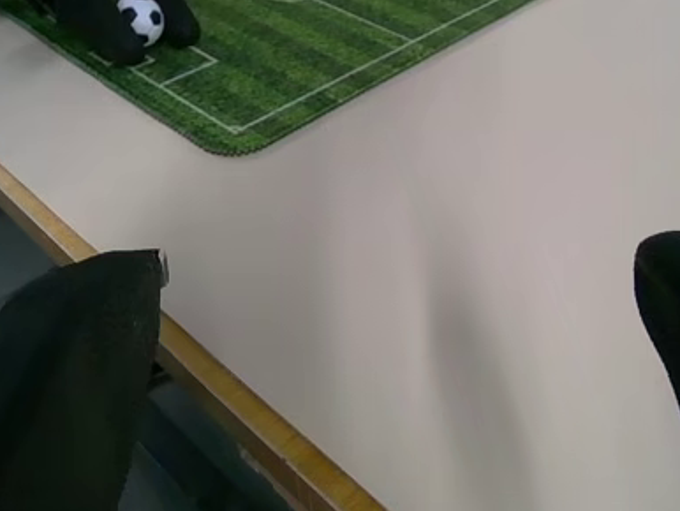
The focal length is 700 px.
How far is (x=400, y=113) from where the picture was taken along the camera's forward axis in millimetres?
277

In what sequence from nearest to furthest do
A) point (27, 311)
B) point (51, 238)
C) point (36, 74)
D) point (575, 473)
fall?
1. point (27, 311)
2. point (575, 473)
3. point (51, 238)
4. point (36, 74)

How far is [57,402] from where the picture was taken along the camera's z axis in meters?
0.070

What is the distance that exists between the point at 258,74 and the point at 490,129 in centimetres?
10.3

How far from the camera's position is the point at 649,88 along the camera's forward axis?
0.285 m

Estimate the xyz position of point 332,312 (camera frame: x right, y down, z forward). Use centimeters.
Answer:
(-0.2, 1.6, 20.3)

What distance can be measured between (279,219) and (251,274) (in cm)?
2.6

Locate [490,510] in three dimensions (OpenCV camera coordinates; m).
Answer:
(0.034, 0.057, 0.158)

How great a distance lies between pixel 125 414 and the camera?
3.48 inches

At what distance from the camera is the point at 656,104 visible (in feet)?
0.909

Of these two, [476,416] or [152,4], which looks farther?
[152,4]

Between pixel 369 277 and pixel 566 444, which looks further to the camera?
pixel 369 277

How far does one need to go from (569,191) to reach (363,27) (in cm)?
14.4

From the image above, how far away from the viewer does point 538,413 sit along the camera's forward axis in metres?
0.175

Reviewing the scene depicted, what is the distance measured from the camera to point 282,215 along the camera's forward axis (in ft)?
0.769

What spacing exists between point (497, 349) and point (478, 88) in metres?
0.139

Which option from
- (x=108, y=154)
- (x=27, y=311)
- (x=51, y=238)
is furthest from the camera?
(x=108, y=154)

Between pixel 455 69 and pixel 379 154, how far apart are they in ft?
0.234

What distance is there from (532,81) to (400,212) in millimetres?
106

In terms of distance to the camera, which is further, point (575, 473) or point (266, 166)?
point (266, 166)

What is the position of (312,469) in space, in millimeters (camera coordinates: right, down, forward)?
(-6, 50, 168)

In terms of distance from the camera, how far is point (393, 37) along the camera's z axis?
1.053 feet

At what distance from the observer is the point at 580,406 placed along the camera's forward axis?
17.6 centimetres
